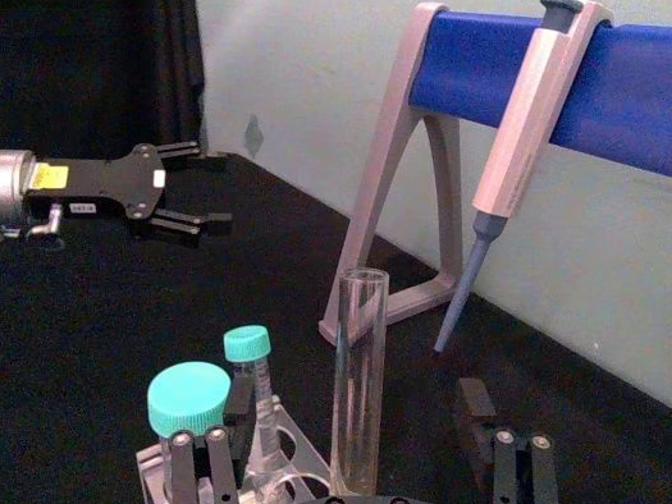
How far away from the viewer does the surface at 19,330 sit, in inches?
approximately 17.5 inches
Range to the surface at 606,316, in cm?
approximately 42.1 centimetres
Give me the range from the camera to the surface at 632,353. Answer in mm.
approximately 410 millimetres
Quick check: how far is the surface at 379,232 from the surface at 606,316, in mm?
approximately 292 millimetres
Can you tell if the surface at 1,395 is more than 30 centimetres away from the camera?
yes
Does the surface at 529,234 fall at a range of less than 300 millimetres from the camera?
no
